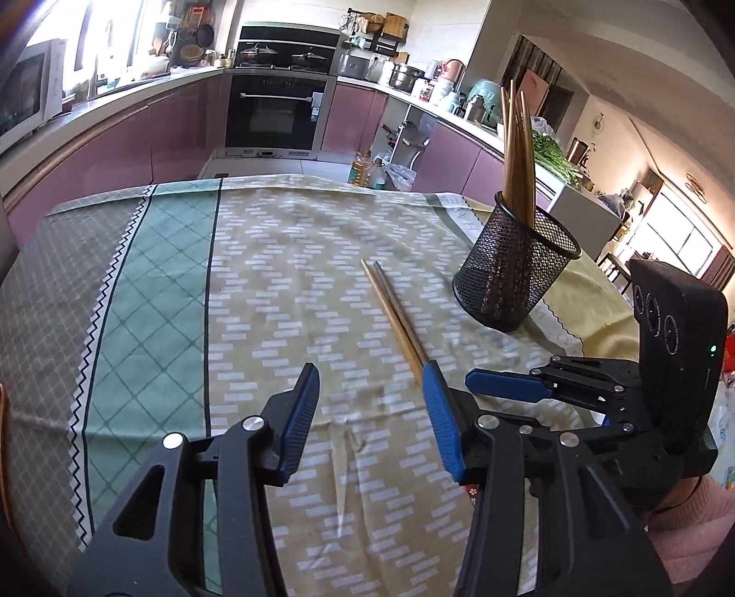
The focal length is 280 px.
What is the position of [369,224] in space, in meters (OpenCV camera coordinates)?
(-0.001, -0.077, 0.297)

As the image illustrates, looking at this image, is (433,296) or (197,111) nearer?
(433,296)

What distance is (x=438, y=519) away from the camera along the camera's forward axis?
0.380 feet

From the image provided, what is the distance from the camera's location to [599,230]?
2.826ft

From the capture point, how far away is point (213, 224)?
230mm

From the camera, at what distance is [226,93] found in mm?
1527

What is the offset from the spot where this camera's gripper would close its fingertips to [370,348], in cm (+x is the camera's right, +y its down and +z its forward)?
(0.0, 0.0, 5.8)

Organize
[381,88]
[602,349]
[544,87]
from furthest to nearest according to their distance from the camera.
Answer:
[544,87] > [381,88] > [602,349]

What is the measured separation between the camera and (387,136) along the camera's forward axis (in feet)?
5.971

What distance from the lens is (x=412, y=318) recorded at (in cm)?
21.8

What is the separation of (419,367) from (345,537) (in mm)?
116

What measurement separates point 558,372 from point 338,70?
258.0 centimetres

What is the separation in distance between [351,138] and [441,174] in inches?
52.26

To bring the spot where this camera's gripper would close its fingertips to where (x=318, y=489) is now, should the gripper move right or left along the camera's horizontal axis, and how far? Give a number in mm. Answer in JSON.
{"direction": "left", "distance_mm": 26}

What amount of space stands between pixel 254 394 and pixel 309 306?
0.077 m

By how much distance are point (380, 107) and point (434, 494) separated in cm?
237.2

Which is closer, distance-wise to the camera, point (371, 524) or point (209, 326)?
point (371, 524)

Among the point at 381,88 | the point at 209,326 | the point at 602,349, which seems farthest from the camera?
the point at 381,88

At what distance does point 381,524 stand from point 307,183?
1.070 feet

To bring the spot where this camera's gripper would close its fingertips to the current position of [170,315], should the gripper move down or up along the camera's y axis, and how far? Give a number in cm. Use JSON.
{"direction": "up", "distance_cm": 2.2}

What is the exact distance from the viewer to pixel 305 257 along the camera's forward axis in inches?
9.15

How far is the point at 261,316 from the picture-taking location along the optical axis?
0.180m

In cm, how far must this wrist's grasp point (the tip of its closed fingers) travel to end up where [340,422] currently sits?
4.2

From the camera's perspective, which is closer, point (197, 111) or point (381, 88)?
point (197, 111)

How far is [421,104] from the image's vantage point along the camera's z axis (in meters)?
1.309

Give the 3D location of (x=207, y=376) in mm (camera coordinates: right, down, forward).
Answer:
(-93, 46, 139)

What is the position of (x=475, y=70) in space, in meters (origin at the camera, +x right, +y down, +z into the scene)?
(0.701, -1.499, 1.326)
